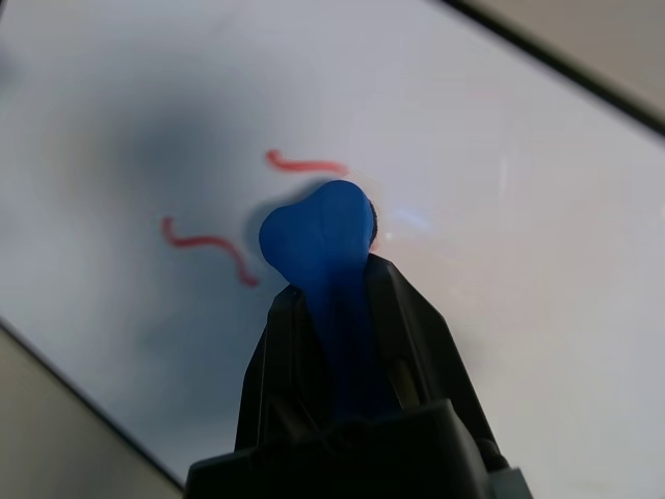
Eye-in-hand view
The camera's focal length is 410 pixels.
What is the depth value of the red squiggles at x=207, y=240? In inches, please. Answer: About 6.4 in
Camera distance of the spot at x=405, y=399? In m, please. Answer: About 0.083 m
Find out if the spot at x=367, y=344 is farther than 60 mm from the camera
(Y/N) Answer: Y
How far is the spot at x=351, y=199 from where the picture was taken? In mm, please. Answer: About 123 mm
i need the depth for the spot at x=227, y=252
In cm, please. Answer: About 16.3 cm
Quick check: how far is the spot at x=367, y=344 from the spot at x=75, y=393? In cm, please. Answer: About 16.0 cm
